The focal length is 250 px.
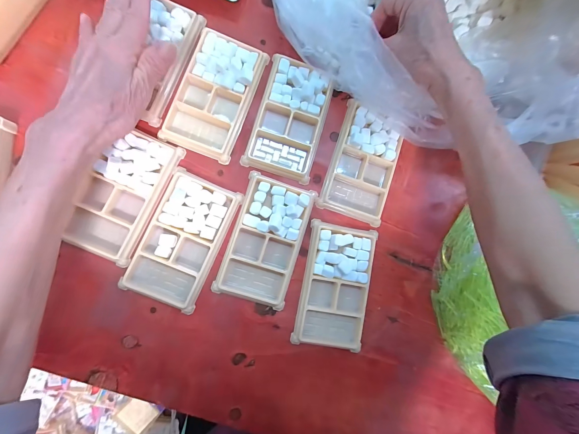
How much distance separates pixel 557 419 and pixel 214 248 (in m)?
0.281

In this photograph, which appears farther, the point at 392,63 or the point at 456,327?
the point at 456,327

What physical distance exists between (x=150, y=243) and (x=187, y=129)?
12.9 centimetres

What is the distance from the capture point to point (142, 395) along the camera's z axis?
0.256 m

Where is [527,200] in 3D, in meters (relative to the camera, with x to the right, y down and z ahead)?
(0.183, -0.013, 0.193)

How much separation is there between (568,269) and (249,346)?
279 mm

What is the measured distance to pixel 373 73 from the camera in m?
0.252

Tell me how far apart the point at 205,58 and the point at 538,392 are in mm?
402

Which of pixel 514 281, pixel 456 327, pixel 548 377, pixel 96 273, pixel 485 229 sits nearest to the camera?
pixel 548 377

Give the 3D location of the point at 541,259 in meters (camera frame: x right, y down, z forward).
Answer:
(0.187, 0.032, 0.186)

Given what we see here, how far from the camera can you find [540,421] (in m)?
0.159

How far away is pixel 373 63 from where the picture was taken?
9.69 inches

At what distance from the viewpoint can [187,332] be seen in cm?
26.8

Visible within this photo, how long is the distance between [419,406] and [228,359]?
0.229 m

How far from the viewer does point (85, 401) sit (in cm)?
55.2

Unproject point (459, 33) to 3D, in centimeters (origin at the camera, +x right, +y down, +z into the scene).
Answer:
(20.1, -21.7, 29.8)

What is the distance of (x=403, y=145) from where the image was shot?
31.2cm

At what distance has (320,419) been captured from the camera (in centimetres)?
28.0

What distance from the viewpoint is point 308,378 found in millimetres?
282

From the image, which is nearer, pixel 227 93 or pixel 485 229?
pixel 485 229

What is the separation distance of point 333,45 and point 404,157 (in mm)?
151

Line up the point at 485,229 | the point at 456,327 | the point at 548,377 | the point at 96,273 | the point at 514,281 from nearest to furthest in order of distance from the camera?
1. the point at 548,377
2. the point at 514,281
3. the point at 485,229
4. the point at 96,273
5. the point at 456,327

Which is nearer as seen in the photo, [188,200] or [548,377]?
[548,377]
